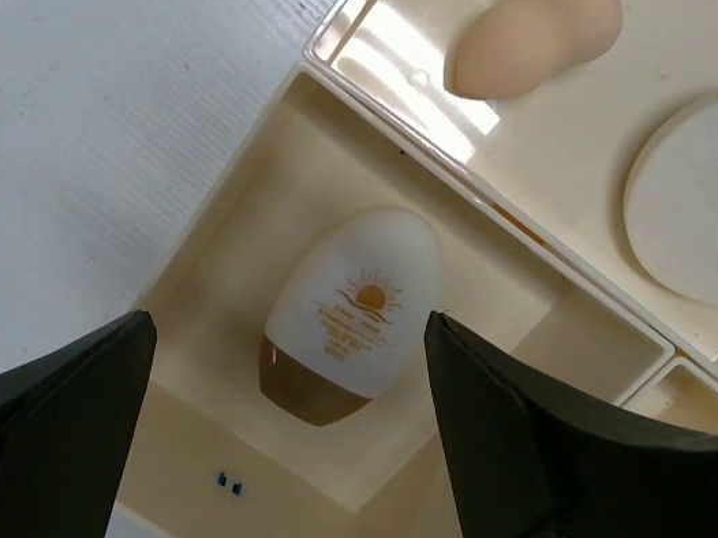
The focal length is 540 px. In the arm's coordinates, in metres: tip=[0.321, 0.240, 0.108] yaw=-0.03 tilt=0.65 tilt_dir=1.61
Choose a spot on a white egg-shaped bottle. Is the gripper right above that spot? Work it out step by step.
White egg-shaped bottle: pixel (346, 318)
Going straight down, the gripper lands at: (306, 264)
Offset right in the picture ~ 0.017 m
Offset up in the picture ~ -0.021 m
Picture right, in the arm's axes = (cos(yaw), sin(yaw)) = (cos(-0.03), sin(-0.03)) = (1.000, -0.030)
Picture up, in the arm's axes = (-sin(yaw), cos(yaw)) = (0.030, 1.000)
Move = offset right * picture right + offset up * picture up = 0.017 * (1.000, -0.030) + (-0.021) * (0.030, 1.000) = (0.016, -0.022) m
Goal = tip + move = (0.321, 0.240) + (0.016, -0.022) = (0.337, 0.218) m
Length of the move = sqrt(0.016**2 + (-0.022)**2) = 0.027 m
Lined up (within 0.02 m)? 0.027 >= 0.02, so no
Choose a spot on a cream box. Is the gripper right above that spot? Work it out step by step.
Cream box: pixel (475, 189)
Going straight down, the gripper lands at: (306, 264)
Offset right in the picture ~ 0.054 m
Offset up in the picture ~ 0.036 m
Picture right, in the arm's axes = (cos(yaw), sin(yaw)) = (cos(-0.03), sin(-0.03)) = (1.000, -0.030)
Picture up, in the arm's axes = (-sin(yaw), cos(yaw)) = (0.030, 1.000)
Move = offset right * picture right + offset up * picture up = 0.054 * (1.000, -0.030) + 0.036 * (0.030, 1.000) = (0.055, 0.034) m
Goal = tip + move = (0.321, 0.240) + (0.055, 0.034) = (0.376, 0.274) m
Length of the move = sqrt(0.055**2 + 0.034**2) = 0.065 m
Lined up (within 0.02 m)? 0.065 >= 0.02, so no
